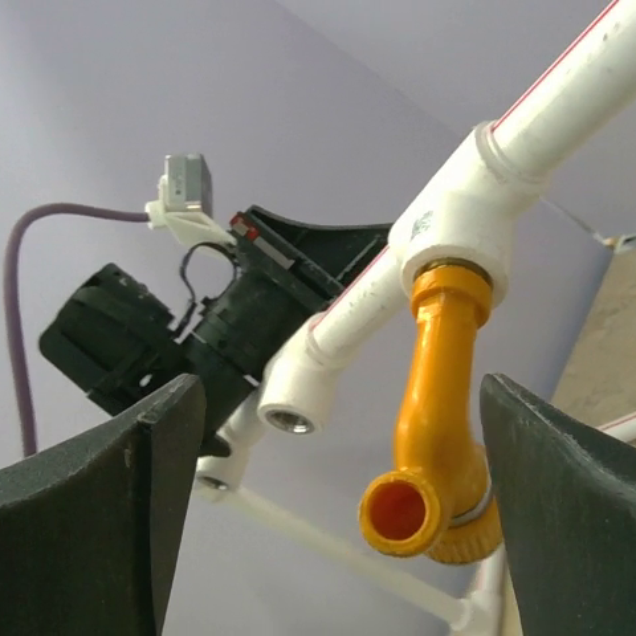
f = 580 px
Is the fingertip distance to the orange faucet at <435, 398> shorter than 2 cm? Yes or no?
No
